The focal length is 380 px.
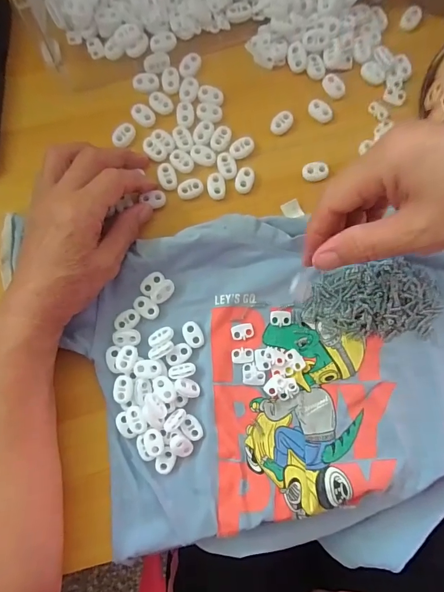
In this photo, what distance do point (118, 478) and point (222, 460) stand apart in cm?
8.7

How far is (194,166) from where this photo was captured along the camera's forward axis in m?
0.341

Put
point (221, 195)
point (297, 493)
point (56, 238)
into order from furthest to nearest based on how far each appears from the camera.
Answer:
1. point (221, 195)
2. point (297, 493)
3. point (56, 238)

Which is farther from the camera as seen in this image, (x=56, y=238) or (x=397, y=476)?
(x=397, y=476)

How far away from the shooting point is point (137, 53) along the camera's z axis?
1.148 feet

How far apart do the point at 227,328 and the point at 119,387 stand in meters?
0.101

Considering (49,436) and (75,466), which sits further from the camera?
(75,466)

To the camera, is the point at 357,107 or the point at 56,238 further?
the point at 357,107

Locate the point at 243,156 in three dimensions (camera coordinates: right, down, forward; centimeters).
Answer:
(1.7, -11.7, 34.6)

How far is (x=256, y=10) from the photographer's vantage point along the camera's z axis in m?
0.361

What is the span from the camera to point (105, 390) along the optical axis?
0.972 feet

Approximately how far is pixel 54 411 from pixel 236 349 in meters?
0.155

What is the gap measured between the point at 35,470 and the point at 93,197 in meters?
0.203

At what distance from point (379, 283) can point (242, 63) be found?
22.7cm

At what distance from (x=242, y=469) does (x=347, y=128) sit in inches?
12.10

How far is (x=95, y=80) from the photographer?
353mm

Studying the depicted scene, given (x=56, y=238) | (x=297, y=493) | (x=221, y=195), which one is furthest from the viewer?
(x=221, y=195)

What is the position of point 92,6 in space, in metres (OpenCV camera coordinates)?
(-0.109, -0.235, 0.341)

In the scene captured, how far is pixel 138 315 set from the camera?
0.313 metres

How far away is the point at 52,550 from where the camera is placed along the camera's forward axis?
10.05 inches

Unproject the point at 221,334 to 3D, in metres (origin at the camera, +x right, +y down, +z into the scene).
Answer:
(-0.002, 0.035, 0.317)

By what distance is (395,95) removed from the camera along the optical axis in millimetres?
368

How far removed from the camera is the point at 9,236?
31.4cm
